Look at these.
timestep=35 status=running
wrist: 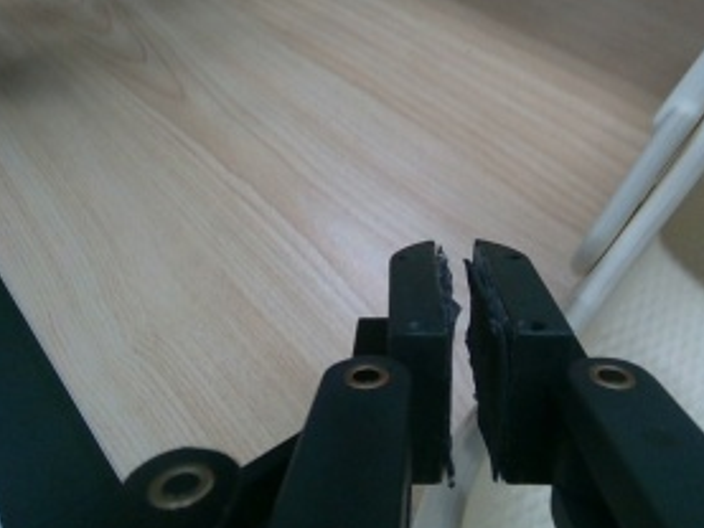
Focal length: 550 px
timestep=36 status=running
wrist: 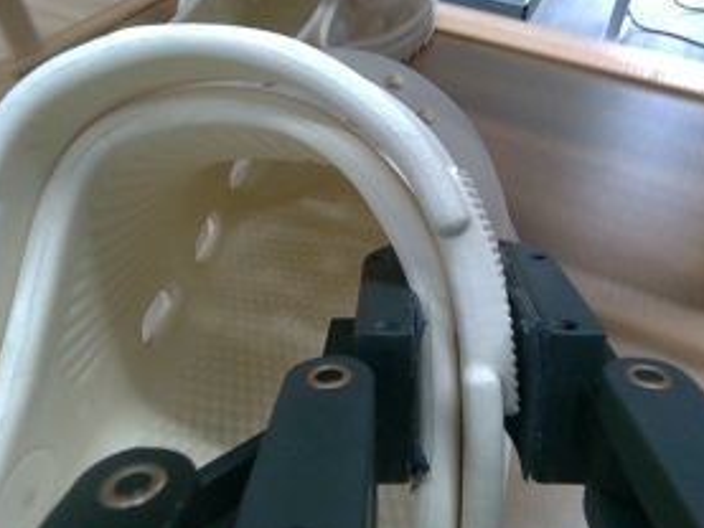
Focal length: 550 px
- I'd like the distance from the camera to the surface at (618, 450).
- around 6.1 centimetres
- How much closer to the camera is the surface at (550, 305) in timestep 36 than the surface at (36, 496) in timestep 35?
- 9.9 centimetres
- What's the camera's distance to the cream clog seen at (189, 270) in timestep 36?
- around 17.6 centimetres
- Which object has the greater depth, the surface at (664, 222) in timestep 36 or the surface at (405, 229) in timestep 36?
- the surface at (664, 222) in timestep 36
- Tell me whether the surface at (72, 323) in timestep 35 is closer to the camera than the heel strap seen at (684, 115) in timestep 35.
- no
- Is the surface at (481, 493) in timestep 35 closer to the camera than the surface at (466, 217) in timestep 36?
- no
